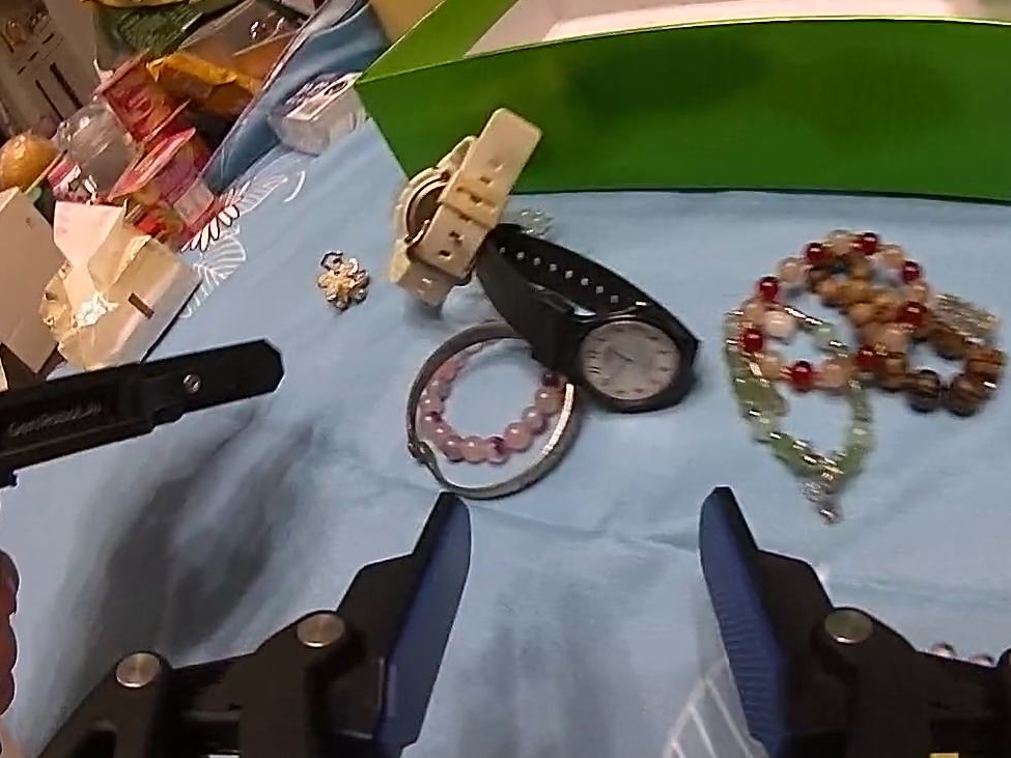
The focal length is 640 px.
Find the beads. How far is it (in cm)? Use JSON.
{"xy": [877, 324], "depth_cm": 17.2}
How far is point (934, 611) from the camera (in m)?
0.13
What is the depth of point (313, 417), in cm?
23.2
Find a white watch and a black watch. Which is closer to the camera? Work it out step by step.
White watch: at (457, 220), depth ~ 21.1 cm
Black watch: at (628, 355), depth ~ 18.0 cm
Depths: 18.0 < 21.1
Closer: black watch
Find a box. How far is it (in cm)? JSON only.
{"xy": [701, 116], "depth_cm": 21.9}
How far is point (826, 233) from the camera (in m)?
0.21
